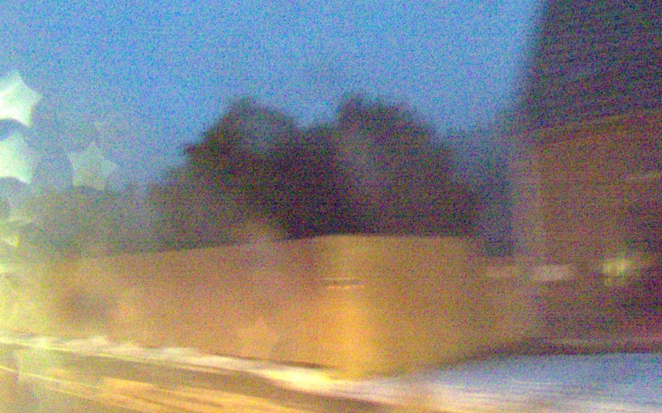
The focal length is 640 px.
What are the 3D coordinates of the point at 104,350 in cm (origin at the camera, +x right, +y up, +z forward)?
(-434, -268, 1184)

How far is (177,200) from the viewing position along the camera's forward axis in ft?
52.9

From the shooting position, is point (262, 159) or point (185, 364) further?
point (262, 159)

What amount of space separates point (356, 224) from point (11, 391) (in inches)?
422

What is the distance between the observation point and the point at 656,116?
11156 mm

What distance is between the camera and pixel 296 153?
57.6 ft

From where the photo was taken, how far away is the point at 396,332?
365 inches

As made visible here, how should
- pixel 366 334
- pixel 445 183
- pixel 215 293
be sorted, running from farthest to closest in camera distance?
1. pixel 445 183
2. pixel 215 293
3. pixel 366 334

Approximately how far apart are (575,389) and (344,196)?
12307 millimetres

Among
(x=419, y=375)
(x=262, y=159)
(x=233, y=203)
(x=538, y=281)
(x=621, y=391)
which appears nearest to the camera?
(x=621, y=391)

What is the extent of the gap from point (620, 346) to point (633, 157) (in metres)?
3.22

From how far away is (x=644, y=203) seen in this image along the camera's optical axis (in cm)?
1128

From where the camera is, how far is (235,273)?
32.1ft

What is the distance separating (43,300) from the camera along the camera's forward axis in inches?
580

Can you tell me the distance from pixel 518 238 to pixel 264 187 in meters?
6.51

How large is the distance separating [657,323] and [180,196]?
11.4 m

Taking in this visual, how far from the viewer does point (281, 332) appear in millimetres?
9087

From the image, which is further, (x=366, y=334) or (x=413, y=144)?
(x=413, y=144)

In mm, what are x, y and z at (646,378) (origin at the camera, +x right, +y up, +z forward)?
(4057, -2163, 8217)

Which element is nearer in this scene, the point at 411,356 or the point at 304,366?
the point at 304,366

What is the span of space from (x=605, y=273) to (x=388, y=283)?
4.65 m

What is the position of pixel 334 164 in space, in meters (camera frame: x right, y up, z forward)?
(0.10, 1.25, 20.20)

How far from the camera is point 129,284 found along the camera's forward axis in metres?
12.0
